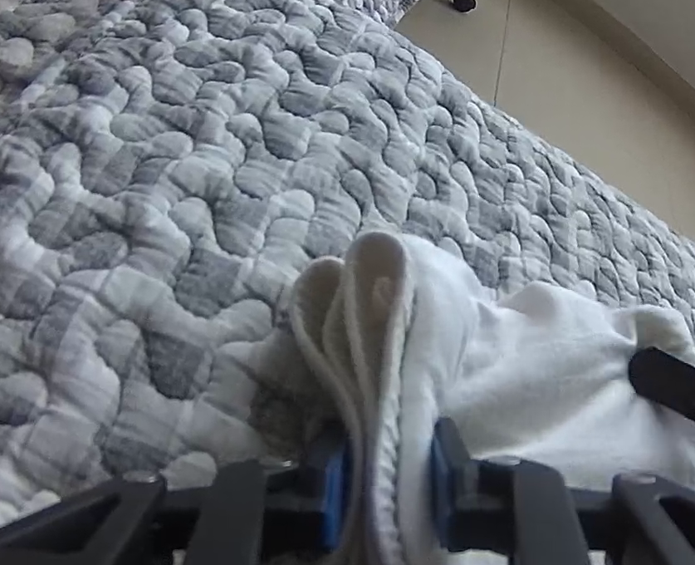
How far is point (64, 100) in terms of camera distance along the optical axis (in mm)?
186

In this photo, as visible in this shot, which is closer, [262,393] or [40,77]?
[262,393]

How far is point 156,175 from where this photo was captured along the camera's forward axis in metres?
0.183

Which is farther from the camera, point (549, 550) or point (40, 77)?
point (40, 77)

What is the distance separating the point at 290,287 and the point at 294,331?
1.9cm

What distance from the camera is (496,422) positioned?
16.5 cm

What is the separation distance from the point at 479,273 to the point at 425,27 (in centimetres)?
119.0

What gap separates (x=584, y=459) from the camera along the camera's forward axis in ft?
0.556

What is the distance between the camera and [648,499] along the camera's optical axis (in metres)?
0.077

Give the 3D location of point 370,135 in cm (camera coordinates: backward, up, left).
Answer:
(-23.8, 5.7, -0.9)

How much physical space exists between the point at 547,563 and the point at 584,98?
166.7 centimetres

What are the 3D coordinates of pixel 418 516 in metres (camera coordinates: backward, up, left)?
(-0.116, -0.046, -0.014)

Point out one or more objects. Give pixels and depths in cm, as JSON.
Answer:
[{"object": "white garment", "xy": [524, 359], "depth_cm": 17.8}, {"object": "grey quilted bedspread", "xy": [77, 135], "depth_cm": 17.9}]

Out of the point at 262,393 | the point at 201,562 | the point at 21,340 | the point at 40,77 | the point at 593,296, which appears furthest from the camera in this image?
the point at 593,296

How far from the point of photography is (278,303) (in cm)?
17.6

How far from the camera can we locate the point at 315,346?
0.157m

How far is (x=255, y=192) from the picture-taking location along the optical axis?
197mm

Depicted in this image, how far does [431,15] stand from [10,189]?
1336 mm
